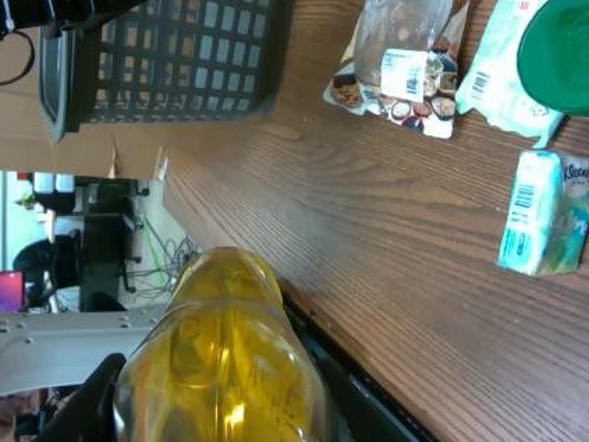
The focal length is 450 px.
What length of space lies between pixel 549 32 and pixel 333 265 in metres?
0.320

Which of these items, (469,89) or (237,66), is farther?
(237,66)

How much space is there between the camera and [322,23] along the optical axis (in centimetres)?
53.3

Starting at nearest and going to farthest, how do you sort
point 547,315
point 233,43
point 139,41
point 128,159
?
point 547,315, point 139,41, point 233,43, point 128,159

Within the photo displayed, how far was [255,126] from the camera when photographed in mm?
655

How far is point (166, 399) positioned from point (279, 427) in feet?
0.062

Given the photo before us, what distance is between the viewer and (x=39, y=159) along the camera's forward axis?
80.0cm

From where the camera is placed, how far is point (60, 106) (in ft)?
1.400

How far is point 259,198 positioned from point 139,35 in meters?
0.278

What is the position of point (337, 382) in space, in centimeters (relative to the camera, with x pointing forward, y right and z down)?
(8.5, 0.8, 3.0)

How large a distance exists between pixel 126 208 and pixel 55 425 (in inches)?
150.76

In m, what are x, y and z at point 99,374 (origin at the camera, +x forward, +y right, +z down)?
(0.079, -0.036, 0.028)

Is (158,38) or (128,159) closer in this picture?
(158,38)

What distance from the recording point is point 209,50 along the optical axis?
0.512m

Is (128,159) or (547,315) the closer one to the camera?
(547,315)

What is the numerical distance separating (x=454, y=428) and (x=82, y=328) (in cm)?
33.3

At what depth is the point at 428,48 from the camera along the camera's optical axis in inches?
14.64

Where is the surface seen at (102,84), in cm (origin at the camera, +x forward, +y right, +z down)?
(44.7, -20.0, -14.3)

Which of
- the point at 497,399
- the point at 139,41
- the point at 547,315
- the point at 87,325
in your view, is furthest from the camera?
the point at 139,41

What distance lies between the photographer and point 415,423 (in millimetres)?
430

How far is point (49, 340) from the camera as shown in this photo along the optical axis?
363mm

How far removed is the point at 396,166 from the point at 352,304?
0.154m

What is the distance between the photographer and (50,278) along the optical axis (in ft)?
10.165
